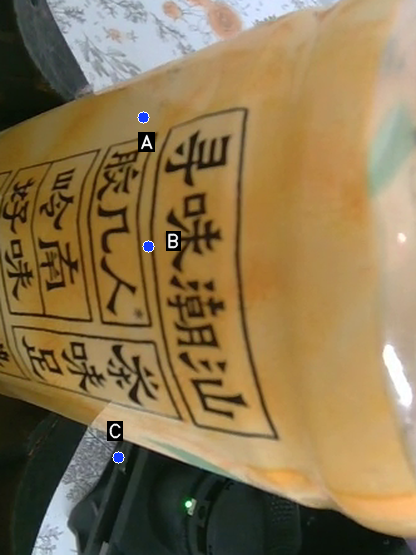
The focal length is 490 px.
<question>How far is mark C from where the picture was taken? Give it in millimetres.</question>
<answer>Roughly 308 millimetres from the viewpoint.</answer>
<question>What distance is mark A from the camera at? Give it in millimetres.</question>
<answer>Roughly 60 millimetres.</answer>
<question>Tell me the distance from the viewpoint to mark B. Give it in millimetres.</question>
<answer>Close to 56 millimetres.</answer>
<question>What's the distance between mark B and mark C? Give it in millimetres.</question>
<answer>They're about 282 millimetres apart.</answer>
